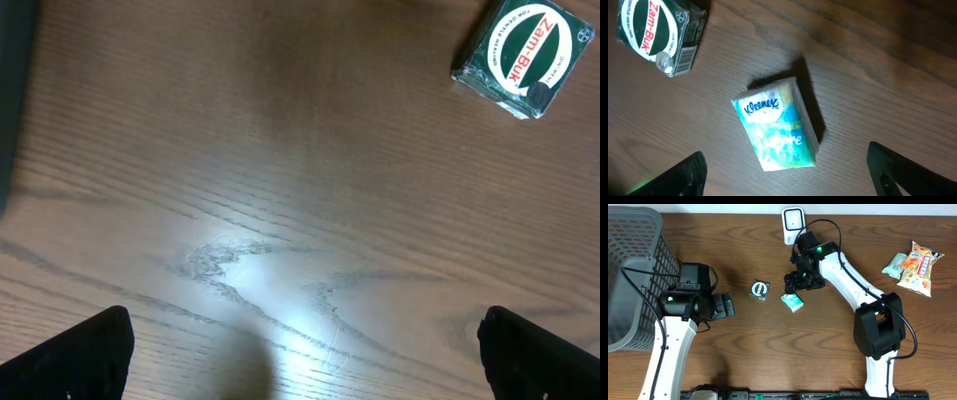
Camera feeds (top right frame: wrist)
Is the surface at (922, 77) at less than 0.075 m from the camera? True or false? false
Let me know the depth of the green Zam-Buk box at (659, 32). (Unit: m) 0.142 m
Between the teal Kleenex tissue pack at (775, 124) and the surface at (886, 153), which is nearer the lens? the surface at (886, 153)
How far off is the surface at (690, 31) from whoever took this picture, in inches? 5.6 in
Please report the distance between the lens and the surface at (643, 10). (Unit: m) 0.136 m
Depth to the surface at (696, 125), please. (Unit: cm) 20.1 cm
